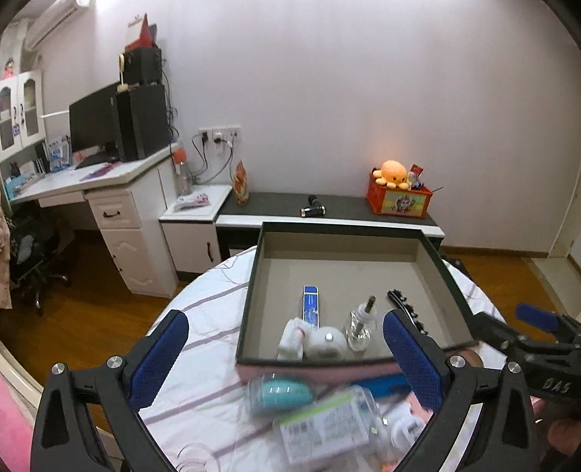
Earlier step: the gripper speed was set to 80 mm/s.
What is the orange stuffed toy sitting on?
A red box
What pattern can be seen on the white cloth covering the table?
The white cloth has rows of short, dark dashes on it.
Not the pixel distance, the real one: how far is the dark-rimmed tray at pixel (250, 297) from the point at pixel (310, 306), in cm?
7.7
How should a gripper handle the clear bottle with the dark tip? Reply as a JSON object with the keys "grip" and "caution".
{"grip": "hold it gently around the body", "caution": "avoid squeezing hard or pressing on the tip"}
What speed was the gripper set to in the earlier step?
The gripper speed was set to 80 mm/s.
